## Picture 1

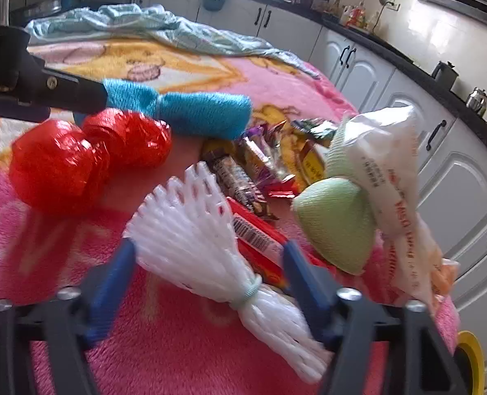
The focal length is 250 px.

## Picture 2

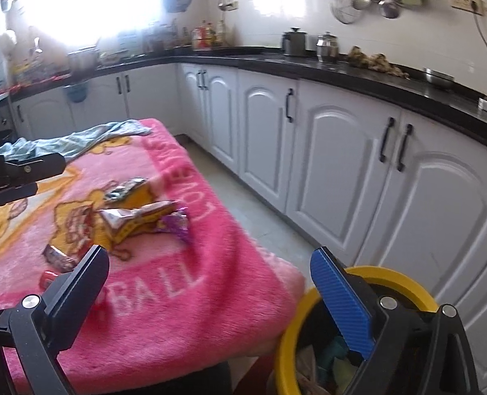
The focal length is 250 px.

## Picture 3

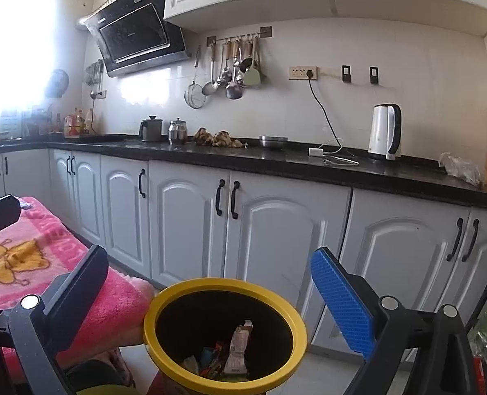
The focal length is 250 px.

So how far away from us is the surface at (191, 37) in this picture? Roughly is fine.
135 centimeters

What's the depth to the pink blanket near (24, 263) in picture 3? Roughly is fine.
34 centimeters

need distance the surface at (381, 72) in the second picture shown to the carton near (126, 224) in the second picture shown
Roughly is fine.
107 centimeters

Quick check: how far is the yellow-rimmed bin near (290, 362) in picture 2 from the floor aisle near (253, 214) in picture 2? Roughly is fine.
105 centimeters

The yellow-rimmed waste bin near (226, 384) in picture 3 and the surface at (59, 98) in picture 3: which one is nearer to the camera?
the yellow-rimmed waste bin near (226, 384) in picture 3

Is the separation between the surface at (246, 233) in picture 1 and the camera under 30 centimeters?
yes

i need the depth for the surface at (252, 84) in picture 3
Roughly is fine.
121 centimeters

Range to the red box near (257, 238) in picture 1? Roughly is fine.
14 centimeters

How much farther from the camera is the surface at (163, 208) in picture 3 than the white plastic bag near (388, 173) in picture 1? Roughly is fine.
85 centimeters

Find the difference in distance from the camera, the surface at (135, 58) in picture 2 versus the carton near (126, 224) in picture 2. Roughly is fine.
131 centimeters

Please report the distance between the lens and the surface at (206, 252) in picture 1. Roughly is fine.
12 centimeters

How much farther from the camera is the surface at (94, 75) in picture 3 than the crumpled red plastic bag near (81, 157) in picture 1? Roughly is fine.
181 centimeters

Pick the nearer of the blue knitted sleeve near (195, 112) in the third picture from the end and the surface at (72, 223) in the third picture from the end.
the surface at (72, 223) in the third picture from the end

